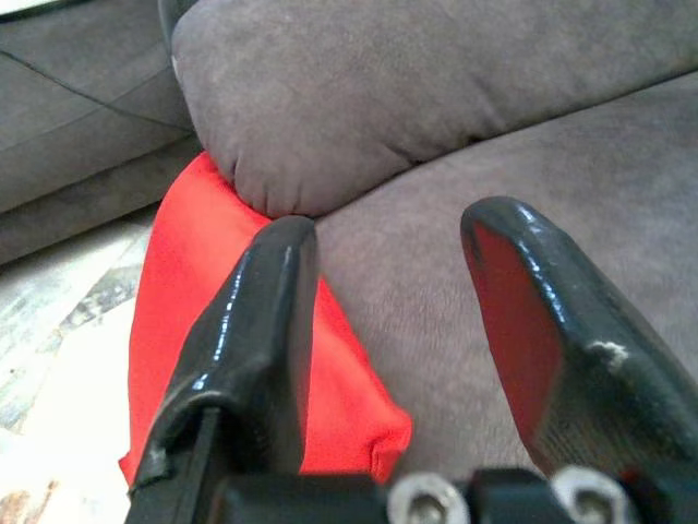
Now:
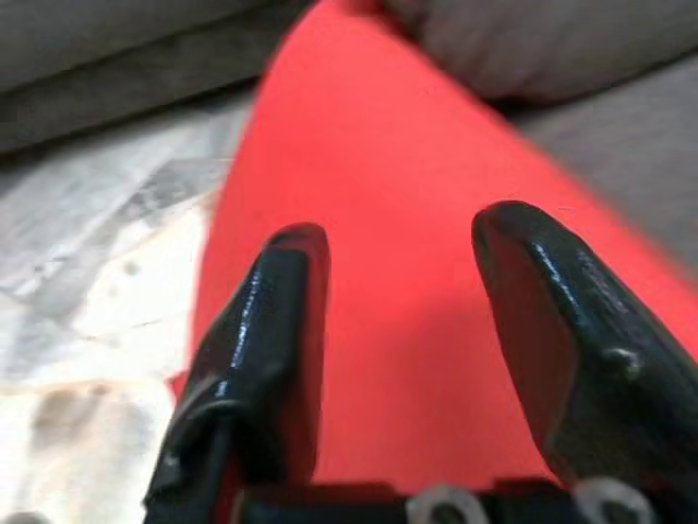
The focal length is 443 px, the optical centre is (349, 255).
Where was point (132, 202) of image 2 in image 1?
[77, 310]
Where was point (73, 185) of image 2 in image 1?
[21, 303]
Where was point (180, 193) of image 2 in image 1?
[120, 297]
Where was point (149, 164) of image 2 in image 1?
[91, 275]
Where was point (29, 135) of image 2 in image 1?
out of view
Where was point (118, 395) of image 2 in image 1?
[70, 482]
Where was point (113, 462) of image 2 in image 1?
out of view
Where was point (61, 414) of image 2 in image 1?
[15, 511]
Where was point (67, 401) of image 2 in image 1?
[20, 498]
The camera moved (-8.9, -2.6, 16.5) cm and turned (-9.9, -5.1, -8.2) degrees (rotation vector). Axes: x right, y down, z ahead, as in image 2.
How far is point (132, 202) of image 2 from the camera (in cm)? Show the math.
Same point in image 1: (77, 310)
Lens distortion: small
With the camera's turn undone = (77, 310) rotated by (9.9, 5.1, 8.2) degrees = (129, 198)
Shift in y = 198 - 202 = -4 px, too small to triangulate
Depth by eye ≈ 82.9 cm
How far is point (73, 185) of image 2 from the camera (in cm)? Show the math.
Same point in image 1: (21, 303)
Lens distortion: small
With the camera's turn undone = (21, 303) rotated by (9.9, 5.1, 8.2) degrees = (79, 184)
Shift in x = 79 - 73 = 6 px, too small to triangulate
Depth by eye ≈ 88.0 cm
